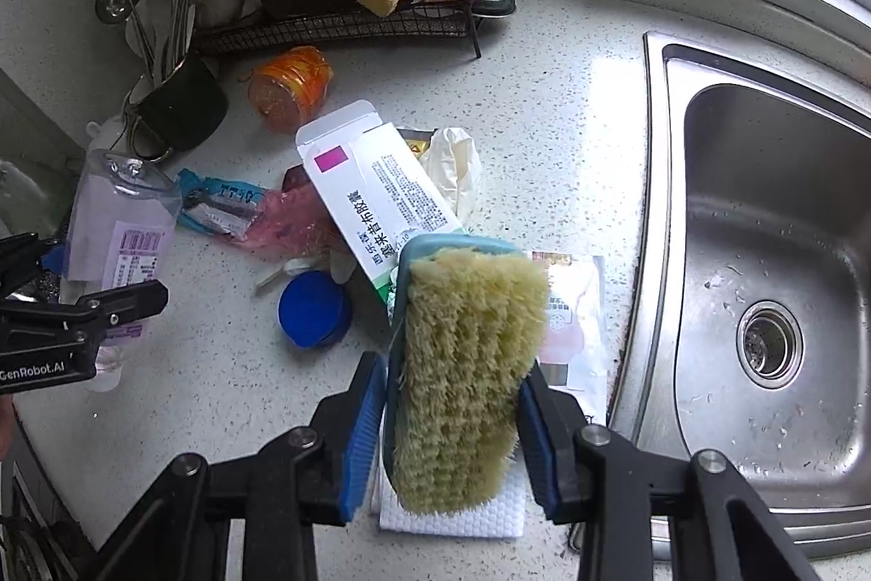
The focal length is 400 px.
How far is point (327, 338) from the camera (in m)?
0.213
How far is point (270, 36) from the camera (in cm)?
35.1
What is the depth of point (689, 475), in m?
0.060
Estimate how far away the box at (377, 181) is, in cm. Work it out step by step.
Actual span ≈ 5.5 cm
Opposite edges: (330, 215), (415, 156)
Span in the image = √((415 − 330)² + (215 − 156)²) = 103 px
Distance from the camera = focal length × actual span ÷ span in the image = 400 × 5.5 ÷ 103 = 21.4 cm
